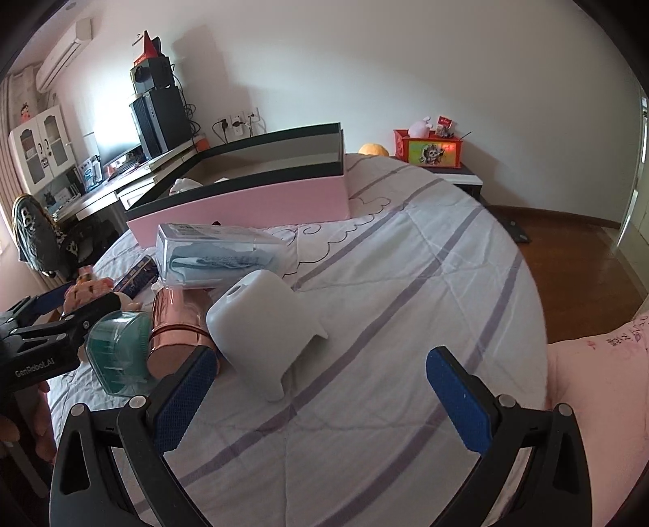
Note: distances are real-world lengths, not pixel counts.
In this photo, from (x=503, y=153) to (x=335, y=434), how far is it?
5.795ft

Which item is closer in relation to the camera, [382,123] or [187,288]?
[187,288]

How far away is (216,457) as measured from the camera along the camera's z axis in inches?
3.58

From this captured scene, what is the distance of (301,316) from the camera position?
0.407ft

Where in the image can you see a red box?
(430, 150)

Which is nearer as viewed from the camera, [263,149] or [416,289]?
[416,289]

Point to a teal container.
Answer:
[117,353]

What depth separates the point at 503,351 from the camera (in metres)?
0.11

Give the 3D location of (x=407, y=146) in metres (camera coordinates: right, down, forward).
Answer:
(0.405, -0.580, 1.090)

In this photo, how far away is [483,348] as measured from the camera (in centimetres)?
11.8

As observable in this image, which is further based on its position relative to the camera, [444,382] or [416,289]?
[416,289]

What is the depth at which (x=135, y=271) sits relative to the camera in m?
0.21

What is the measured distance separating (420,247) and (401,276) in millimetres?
39

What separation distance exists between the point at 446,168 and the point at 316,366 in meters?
1.30

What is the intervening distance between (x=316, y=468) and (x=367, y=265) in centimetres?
14.0

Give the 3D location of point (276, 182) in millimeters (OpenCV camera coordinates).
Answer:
(-45, -76, 224)

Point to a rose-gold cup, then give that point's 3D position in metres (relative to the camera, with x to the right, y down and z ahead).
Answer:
[174, 329], at (-0.083, 0.035, 0.118)

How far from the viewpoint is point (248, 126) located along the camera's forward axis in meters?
1.24

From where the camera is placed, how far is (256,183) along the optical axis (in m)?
0.22

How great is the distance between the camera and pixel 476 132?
114.9 centimetres
